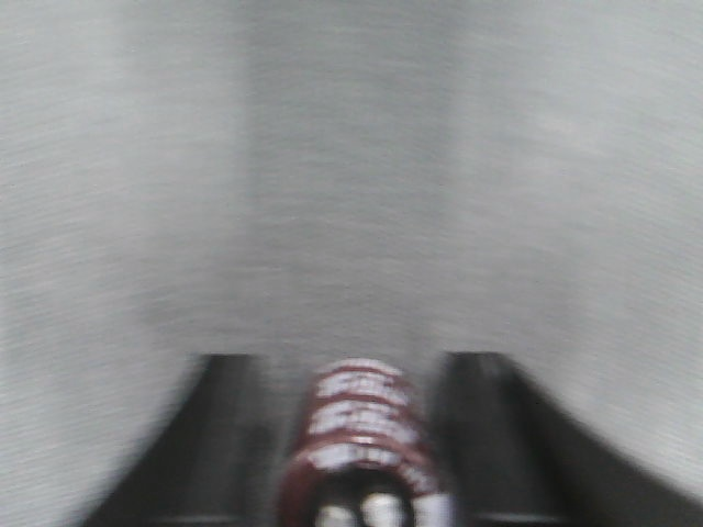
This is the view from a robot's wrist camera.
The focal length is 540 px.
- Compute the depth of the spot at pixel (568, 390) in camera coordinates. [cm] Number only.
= 13.7
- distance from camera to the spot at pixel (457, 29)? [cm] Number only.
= 12.4
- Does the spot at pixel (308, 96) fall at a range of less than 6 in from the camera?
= yes
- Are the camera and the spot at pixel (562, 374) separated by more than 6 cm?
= yes
